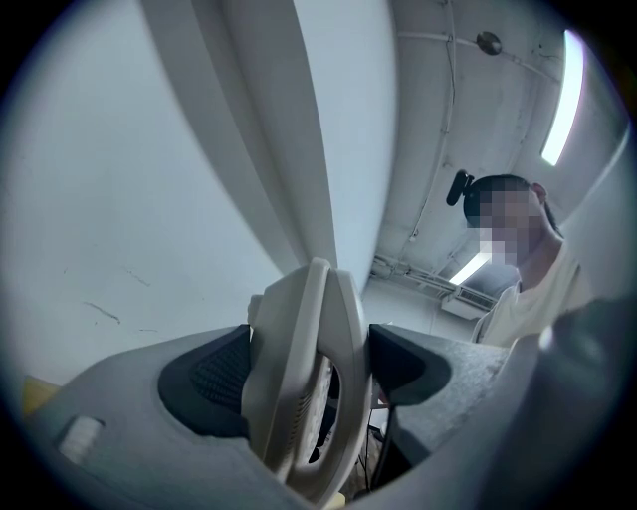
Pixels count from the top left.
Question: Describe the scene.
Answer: A gripper with dark pads holds a beige plastic object in front of a pale wall. On the right is a person in a light top with something black worn on their head. Above them is a white ceiling with pipes and bright strip lights.

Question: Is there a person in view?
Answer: Yes, a person is visible on the right side.

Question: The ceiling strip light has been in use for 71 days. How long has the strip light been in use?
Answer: The strip light has been in use for 71 days.

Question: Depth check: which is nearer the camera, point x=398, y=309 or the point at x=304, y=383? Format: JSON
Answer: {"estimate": "point at x=304, y=383"}

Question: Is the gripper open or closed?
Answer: Partly open, closed around an object.

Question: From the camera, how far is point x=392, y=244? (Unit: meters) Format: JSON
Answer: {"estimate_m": 2.78}

